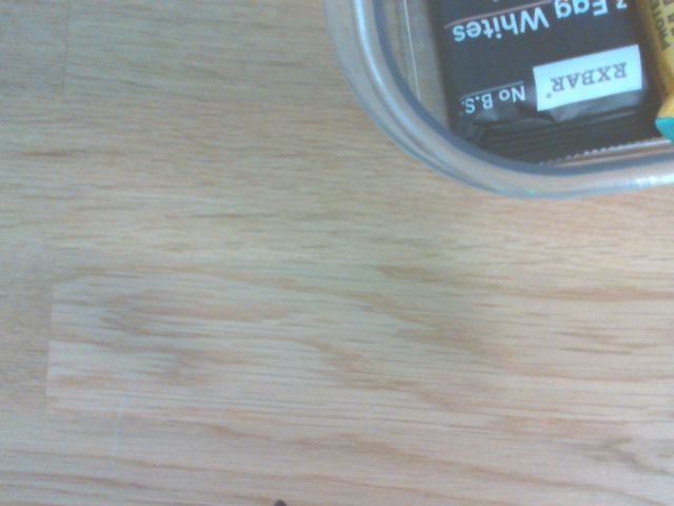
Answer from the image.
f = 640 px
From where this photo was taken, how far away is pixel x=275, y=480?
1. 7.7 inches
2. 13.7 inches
1.

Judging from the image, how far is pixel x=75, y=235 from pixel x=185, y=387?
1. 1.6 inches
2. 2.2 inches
2.

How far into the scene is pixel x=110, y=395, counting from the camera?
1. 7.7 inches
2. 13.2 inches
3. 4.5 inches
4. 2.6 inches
1.

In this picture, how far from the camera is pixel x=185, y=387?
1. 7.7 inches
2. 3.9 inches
1.

